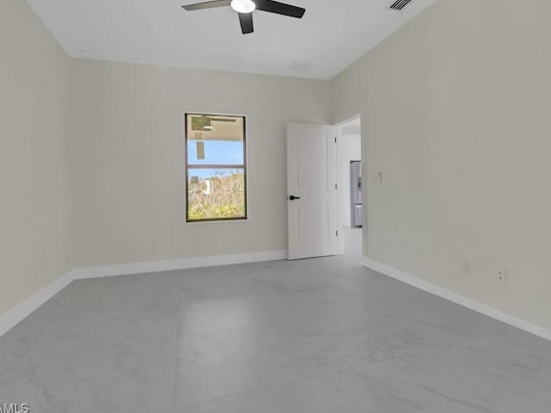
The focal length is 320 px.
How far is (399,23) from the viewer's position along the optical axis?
11.2 ft

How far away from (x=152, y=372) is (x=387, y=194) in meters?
3.06

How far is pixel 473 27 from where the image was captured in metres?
2.64

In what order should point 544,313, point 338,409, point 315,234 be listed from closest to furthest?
point 338,409
point 544,313
point 315,234

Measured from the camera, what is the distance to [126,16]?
3.26 metres

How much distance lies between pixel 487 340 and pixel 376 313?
2.66ft

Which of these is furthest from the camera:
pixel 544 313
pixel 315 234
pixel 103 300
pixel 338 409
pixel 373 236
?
pixel 315 234

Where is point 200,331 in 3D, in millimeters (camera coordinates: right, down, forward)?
(-568, 953, 2499)

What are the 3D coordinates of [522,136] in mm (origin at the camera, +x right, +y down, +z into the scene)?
(1819, -514, 2292)

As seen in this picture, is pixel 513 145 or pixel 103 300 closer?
pixel 513 145

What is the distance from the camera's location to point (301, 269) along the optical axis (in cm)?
433

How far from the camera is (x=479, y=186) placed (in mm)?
2652

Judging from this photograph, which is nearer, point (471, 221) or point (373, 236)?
point (471, 221)

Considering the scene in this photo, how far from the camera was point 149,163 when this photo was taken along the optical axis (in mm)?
4487

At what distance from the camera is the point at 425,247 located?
3280mm

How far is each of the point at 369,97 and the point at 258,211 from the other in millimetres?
2253

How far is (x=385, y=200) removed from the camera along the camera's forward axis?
3.93m

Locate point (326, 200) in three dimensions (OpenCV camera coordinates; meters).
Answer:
(0.82, -0.09, 5.13)

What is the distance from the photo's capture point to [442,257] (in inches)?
120

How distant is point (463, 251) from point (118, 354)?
2.84 metres

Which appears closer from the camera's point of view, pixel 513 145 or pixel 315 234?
pixel 513 145

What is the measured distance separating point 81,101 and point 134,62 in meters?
0.86

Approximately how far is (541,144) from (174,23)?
11.5 ft
